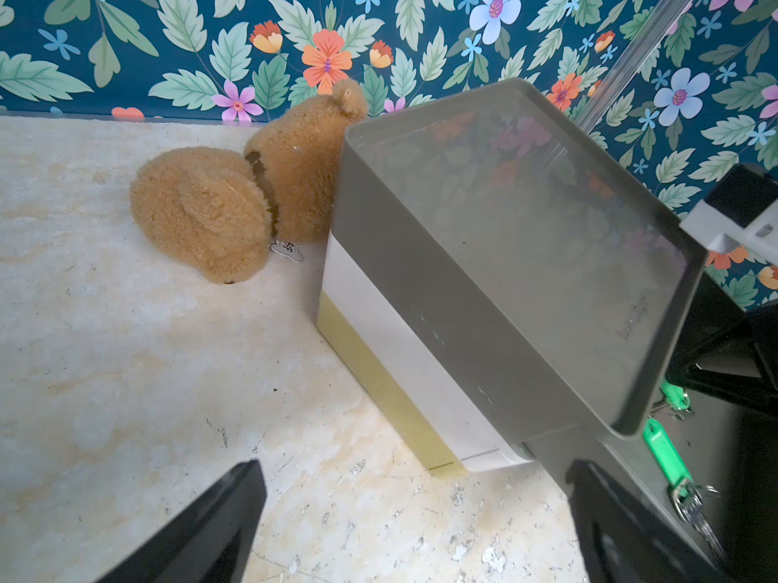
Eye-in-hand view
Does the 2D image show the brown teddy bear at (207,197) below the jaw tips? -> no
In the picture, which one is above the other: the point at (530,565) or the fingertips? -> the fingertips
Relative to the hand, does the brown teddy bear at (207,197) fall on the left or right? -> left
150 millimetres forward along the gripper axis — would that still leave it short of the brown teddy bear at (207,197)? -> yes
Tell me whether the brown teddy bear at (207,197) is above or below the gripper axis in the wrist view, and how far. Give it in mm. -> up 37 millimetres
